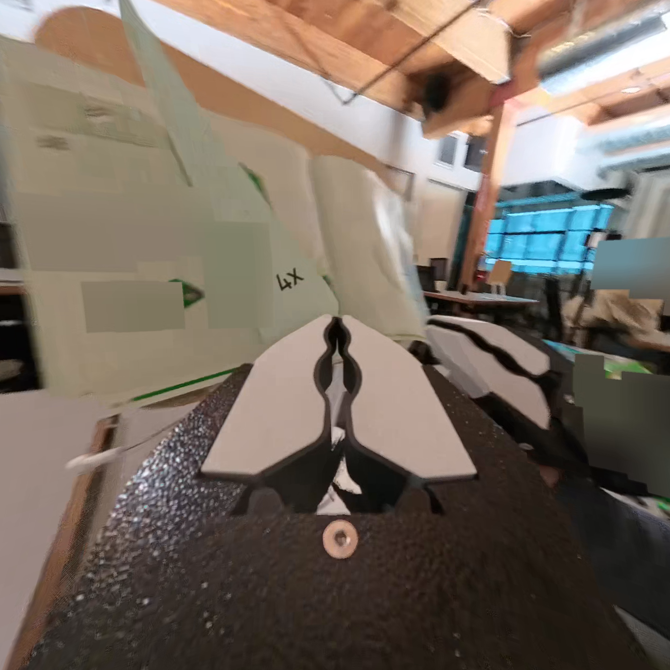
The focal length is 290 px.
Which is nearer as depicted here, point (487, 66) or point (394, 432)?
point (394, 432)

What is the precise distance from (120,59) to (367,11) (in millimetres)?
4263

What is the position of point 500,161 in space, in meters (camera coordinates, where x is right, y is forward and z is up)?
(2.024, 3.523, 2.103)

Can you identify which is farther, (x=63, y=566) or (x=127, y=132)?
(x=63, y=566)

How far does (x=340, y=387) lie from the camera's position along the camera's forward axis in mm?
398

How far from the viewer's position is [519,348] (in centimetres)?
20.1

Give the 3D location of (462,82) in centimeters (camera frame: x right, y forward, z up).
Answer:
(165.2, 376.9, 324.8)

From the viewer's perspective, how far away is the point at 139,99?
174 mm

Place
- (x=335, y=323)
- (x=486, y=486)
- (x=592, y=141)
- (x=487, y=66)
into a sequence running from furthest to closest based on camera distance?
1. (x=592, y=141)
2. (x=487, y=66)
3. (x=335, y=323)
4. (x=486, y=486)

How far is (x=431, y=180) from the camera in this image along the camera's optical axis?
186.48 inches

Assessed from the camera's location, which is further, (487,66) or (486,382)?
(487,66)

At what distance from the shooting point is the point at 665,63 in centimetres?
325.0

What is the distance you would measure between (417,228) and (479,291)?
5.402 feet

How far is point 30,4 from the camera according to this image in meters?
2.330

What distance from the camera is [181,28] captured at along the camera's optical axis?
278.7cm

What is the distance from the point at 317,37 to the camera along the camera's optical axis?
10.827ft

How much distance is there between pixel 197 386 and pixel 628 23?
3.519m

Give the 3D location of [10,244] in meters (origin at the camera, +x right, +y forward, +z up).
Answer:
(-1.826, 1.656, 0.507)

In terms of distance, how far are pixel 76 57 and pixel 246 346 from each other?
178 millimetres

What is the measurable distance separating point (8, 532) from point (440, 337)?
32.3 cm

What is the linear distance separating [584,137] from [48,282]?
599.2 cm

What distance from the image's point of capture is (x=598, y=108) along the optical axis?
415.4 centimetres

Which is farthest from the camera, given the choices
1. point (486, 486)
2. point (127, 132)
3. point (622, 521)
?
point (622, 521)
